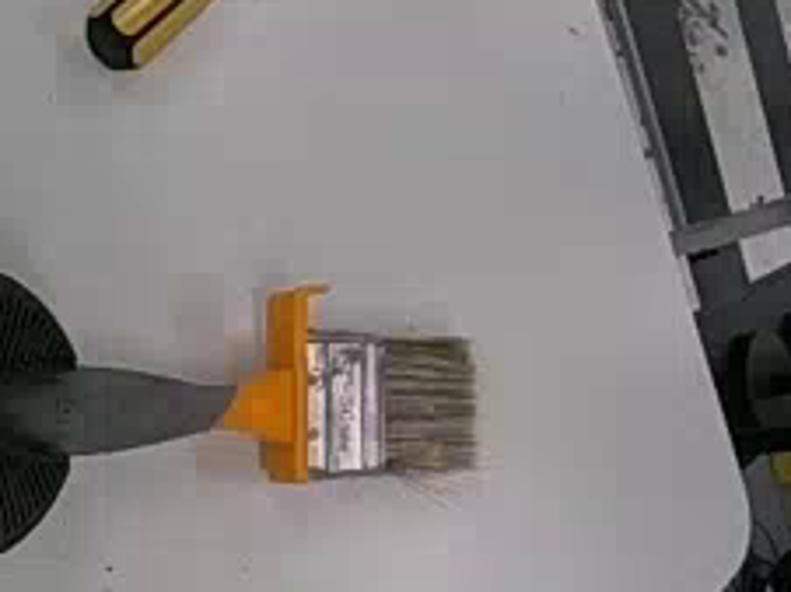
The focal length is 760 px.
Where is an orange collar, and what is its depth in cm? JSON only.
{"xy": [288, 404], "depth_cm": 25.8}
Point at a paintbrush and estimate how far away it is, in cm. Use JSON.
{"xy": [344, 404], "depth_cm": 27.3}
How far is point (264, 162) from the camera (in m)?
0.281
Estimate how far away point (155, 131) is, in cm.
25.6
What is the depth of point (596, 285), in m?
0.396
